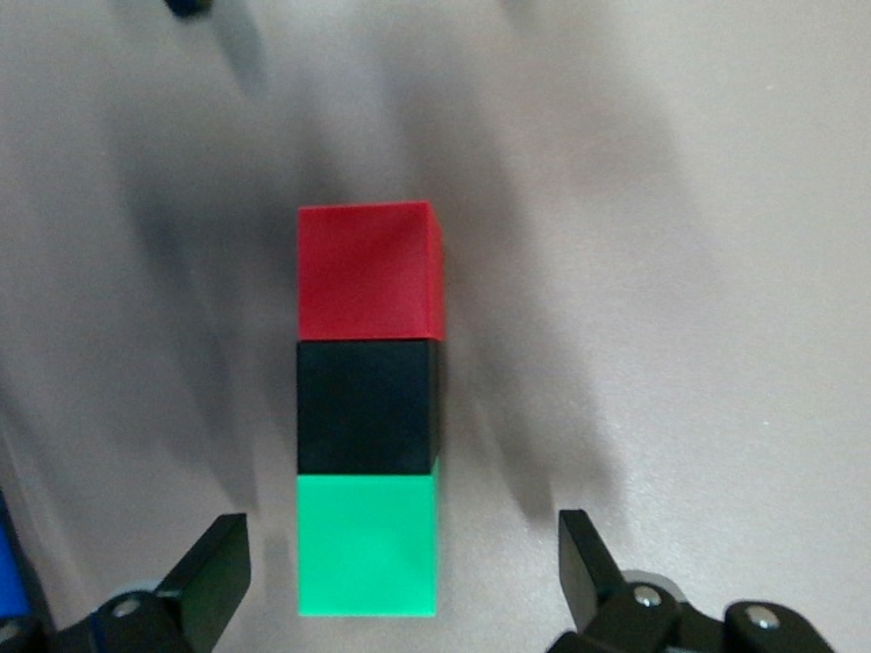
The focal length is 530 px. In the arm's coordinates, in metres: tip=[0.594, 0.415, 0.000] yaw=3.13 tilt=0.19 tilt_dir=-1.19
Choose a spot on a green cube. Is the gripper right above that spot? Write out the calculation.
Green cube: at (366, 542)
Spot straight below the gripper: (404, 520)
Error right in the picture: about -0.004 m
Error up in the picture: about 0.006 m (as if seen from straight overhead; perspective puts the point's pixel below the landing spot)
Picture right, in the arm's axes = (cos(yaw), sin(yaw)) = (cos(3.13), sin(3.13)) = (-1.000, 0.012)
Picture up, in the arm's axes = (-sin(yaw), cos(yaw)) = (-0.012, -1.000)
Move = error right * picture right + error up * picture up = -0.004 * (-1.000, 0.012) + 0.006 * (-0.012, -1.000) = (0.004, -0.006) m
Target = tip + move = (0.594, 0.415) + (0.004, -0.006) = (0.598, 0.409) m
Length of the move = sqrt(0.004^2 + (-0.006)^2) = 0.007 m
Lined up (within 0.02 m)? 0.007 < 0.02, so yes
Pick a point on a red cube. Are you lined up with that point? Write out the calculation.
Red cube: at (369, 270)
Spot straight below the gripper: (404, 520)
Error right in the picture: about -0.004 m
Error up in the picture: about 0.073 m
Picture right, in the arm's axes = (cos(yaw), sin(yaw)) = (cos(3.13), sin(3.13)) = (-1.000, 0.012)
Picture up, in the arm's axes = (-sin(yaw), cos(yaw)) = (-0.012, -1.000)
Move = error right * picture right + error up * picture up = -0.004 * (-1.000, 0.012) + 0.073 * (-0.012, -1.000) = (0.003, -0.073) m
Target = tip + move = (0.594, 0.415) + (0.003, -0.073) = (0.597, 0.342) m
Length of the move = sqrt(0.003^2 + (-0.073)^2) = 0.073 m
Lined up (within 0.02 m)? 0.073 >= 0.02, so no
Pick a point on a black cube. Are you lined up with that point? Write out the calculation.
Black cube: at (366, 406)
Spot straight below the gripper: (404, 520)
Error right in the picture: about -0.004 m
Error up in the picture: about 0.039 m
Picture right, in the arm's axes = (cos(yaw), sin(yaw)) = (cos(3.13), sin(3.13)) = (-1.000, 0.012)
Picture up, in the arm's axes = (-sin(yaw), cos(yaw)) = (-0.012, -1.000)
Move = error right * picture right + error up * picture up = -0.004 * (-1.000, 0.012) + 0.039 * (-0.012, -1.000) = (0.004, -0.039) m
Target = tip + move = (0.594, 0.415) + (0.004, -0.039) = (0.598, 0.376) m
Length of the move = sqrt(0.004^2 + (-0.039)^2) = 0.039 m
Lined up (within 0.02 m)? 0.039 >= 0.02, so no
